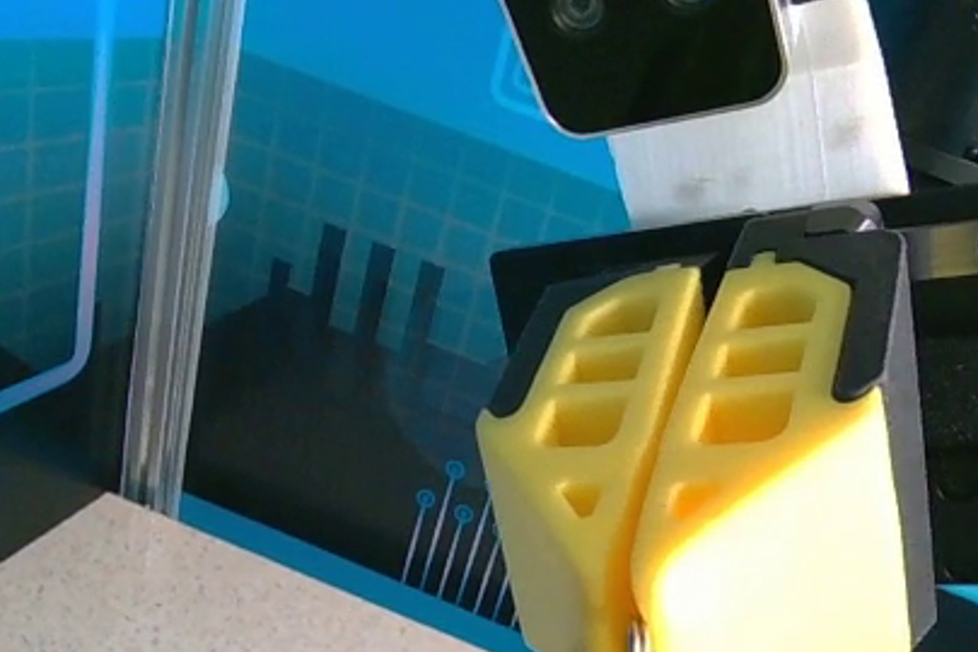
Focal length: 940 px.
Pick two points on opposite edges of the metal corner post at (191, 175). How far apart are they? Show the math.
Physical span ~ 4.5 cm
Edge pixels: (154, 171), (216, 178)
Span in the image = sqrt((216 - 154)**2 + (178 - 171)**2) = 62 px
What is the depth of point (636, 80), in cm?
15.4
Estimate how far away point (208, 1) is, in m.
0.670
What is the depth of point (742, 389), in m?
0.115
